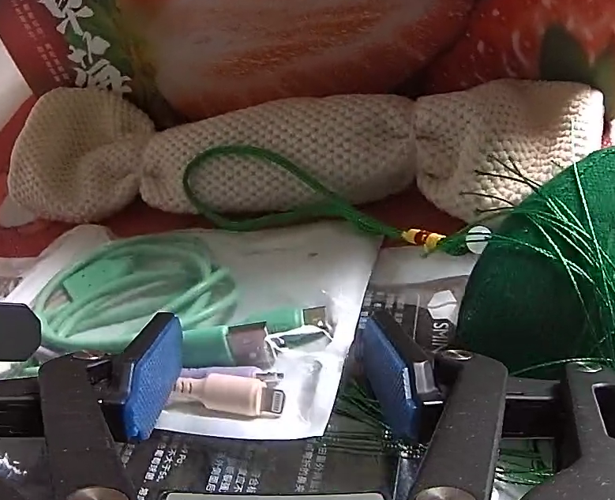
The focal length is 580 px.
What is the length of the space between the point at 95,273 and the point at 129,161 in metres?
0.064

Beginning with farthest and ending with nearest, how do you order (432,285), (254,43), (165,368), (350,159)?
(254,43) → (350,159) → (432,285) → (165,368)

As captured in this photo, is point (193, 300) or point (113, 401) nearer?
point (113, 401)

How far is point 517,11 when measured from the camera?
8.04 inches

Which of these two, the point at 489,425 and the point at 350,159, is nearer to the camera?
the point at 489,425

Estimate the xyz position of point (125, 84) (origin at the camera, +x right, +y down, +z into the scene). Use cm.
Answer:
(-9.4, -8.5, 28.9)

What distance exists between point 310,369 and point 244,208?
10.7 centimetres

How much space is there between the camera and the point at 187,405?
15.1 cm

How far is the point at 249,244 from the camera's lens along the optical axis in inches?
9.10

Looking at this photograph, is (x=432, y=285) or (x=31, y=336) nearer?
(x=31, y=336)

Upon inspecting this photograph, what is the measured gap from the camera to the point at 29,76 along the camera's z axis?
301 millimetres

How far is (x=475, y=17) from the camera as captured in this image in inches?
8.35

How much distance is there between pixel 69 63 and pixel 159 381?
23.6cm

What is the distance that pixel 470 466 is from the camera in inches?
2.68

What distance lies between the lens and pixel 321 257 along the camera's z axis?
0.710 ft

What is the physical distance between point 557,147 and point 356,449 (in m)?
0.124

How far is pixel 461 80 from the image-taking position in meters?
0.237

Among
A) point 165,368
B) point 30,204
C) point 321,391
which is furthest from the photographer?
point 30,204

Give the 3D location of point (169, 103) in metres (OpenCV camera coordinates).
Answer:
(-0.071, -0.075, 0.291)

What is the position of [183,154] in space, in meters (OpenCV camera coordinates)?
(-0.055, -0.042, 0.257)

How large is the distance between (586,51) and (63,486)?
0.230m

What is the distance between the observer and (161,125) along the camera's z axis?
30.6cm

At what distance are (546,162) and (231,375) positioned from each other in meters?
0.129
